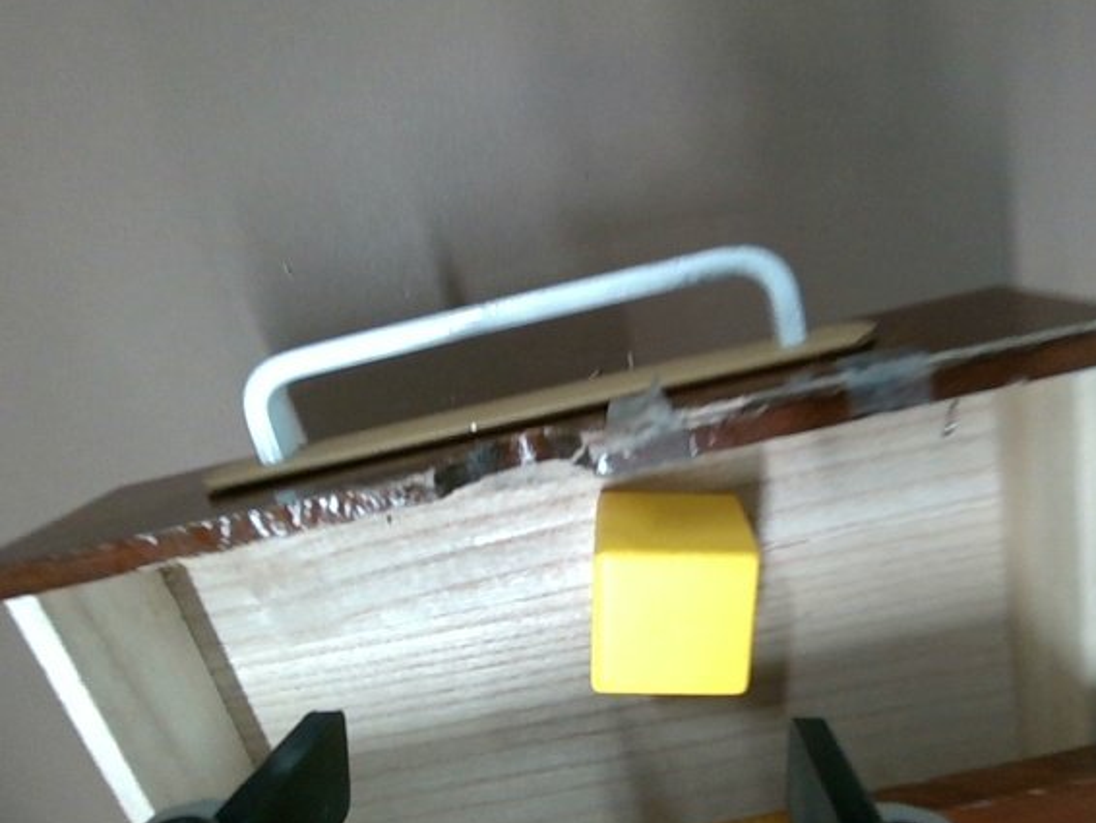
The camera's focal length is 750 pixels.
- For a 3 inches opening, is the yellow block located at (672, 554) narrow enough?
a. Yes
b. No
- a. Yes
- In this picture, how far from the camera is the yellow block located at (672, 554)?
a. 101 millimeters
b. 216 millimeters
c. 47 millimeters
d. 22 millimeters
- b. 216 millimeters
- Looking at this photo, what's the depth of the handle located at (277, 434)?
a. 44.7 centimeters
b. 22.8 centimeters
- b. 22.8 centimeters
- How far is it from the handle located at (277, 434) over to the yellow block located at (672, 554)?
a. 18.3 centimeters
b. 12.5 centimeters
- b. 12.5 centimeters
